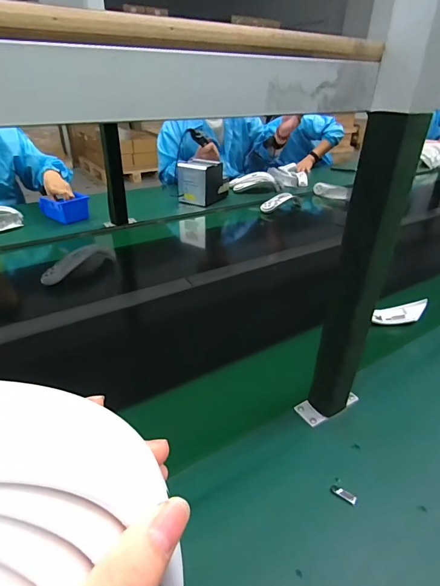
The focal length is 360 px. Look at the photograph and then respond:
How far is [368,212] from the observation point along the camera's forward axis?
0.382 m

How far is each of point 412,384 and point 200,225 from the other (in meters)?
1.024

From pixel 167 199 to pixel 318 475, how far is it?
1.374m

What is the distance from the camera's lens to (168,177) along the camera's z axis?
5.567 ft

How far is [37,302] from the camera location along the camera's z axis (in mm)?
1593

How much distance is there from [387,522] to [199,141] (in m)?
1.394

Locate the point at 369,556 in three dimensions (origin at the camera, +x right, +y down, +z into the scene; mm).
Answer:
(159, 280, 382)

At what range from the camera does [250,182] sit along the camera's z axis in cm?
158.4

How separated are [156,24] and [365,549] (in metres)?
0.508

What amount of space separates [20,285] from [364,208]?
1.576 m

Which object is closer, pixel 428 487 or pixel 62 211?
pixel 428 487

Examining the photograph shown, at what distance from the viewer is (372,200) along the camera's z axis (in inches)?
14.75

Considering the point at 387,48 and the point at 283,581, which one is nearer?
the point at 387,48

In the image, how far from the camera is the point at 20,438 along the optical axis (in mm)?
114

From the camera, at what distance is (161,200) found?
1.612m

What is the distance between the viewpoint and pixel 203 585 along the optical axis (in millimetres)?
349

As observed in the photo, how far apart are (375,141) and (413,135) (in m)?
0.034

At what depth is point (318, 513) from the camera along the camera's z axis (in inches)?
16.31

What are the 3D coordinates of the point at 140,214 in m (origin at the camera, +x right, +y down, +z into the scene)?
(-0.362, -0.357, 1.639)

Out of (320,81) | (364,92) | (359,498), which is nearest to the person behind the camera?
(320,81)

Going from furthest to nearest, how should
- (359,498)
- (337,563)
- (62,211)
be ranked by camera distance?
(62,211) > (359,498) > (337,563)

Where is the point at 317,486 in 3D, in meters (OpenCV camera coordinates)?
(0.120, 0.237, 0.441)

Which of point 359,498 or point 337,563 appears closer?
point 337,563
